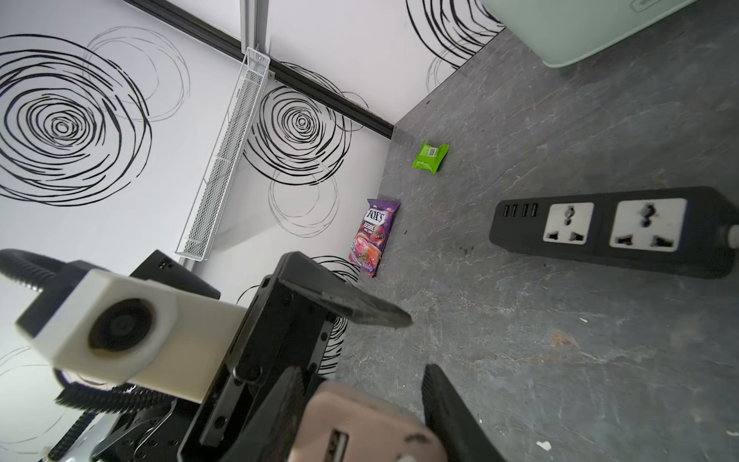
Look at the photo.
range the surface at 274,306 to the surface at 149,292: 6 centimetres
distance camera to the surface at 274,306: 15 centimetres
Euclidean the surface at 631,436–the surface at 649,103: 25 centimetres
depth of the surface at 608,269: 22 centimetres
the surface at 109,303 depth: 10 centimetres
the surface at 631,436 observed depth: 18 centimetres
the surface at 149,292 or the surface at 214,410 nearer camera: The surface at 149,292
